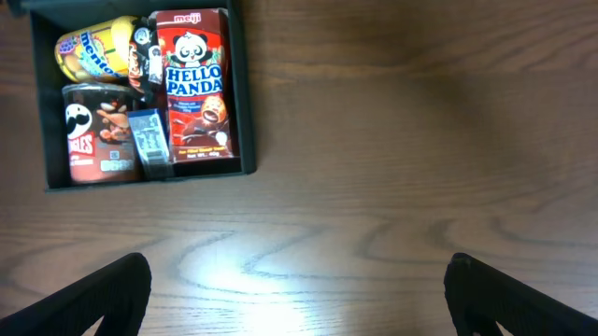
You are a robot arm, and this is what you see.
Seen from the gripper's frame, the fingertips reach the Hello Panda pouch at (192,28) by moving 98 mm to the left, 72 mm up and 233 mm forward.
